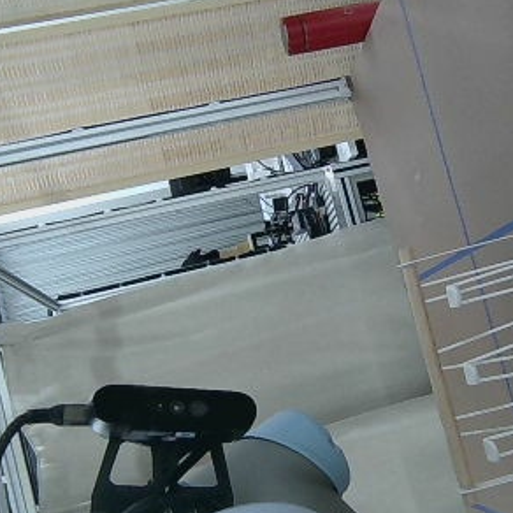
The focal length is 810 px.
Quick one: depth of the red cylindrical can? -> Relative to the camera, the red cylindrical can sits at a depth of 1.343 meters.
